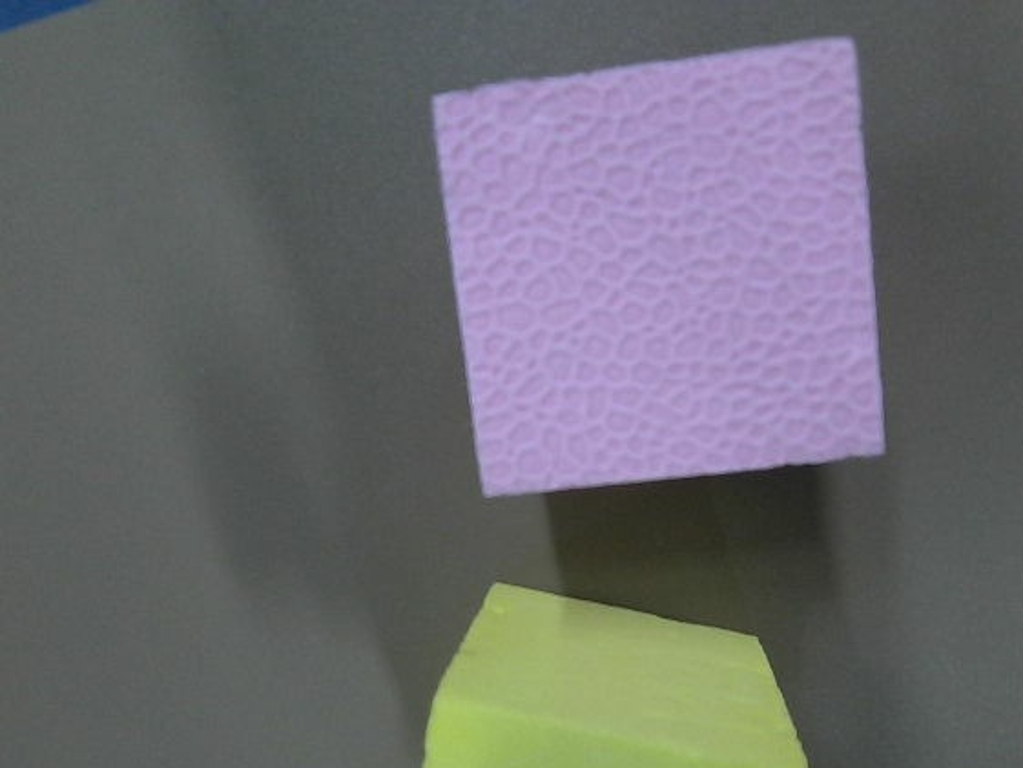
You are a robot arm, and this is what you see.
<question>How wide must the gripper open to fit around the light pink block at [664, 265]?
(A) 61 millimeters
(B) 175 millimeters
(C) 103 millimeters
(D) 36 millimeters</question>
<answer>(A) 61 millimeters</answer>
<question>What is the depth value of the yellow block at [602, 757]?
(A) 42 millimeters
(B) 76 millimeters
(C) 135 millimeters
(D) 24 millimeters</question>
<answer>(C) 135 millimeters</answer>
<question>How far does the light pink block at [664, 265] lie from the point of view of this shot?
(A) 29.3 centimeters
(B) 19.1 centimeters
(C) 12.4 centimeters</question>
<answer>(C) 12.4 centimeters</answer>
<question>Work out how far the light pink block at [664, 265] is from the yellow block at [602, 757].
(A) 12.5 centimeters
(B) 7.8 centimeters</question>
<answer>(B) 7.8 centimeters</answer>
